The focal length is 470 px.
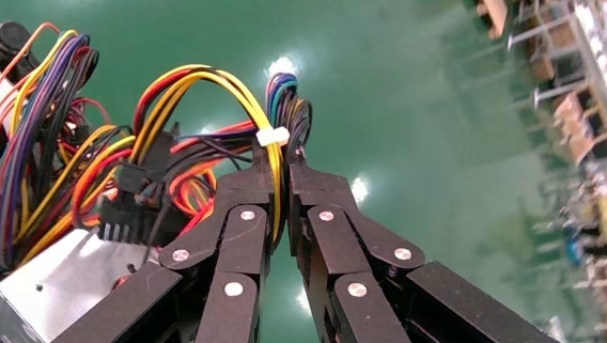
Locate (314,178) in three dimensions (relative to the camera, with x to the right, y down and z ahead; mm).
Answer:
(3, 2, 137)

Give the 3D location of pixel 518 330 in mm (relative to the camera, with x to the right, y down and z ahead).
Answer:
(37, 28, 87)

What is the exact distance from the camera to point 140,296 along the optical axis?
87mm

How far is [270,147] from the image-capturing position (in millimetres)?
149

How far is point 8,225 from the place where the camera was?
22.2 cm

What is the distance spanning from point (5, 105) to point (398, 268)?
0.223m

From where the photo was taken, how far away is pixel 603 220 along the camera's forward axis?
5373 millimetres

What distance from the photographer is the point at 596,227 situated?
5437 millimetres

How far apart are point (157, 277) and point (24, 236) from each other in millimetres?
184

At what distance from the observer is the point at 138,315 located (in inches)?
3.25

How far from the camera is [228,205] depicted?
4.79 inches

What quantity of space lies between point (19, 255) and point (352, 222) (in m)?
0.209

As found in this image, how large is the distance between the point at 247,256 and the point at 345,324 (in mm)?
26

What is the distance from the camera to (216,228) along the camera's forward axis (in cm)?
11.2

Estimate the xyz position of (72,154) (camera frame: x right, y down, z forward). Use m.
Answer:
(-0.133, -0.010, 0.254)

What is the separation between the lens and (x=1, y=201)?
216 mm
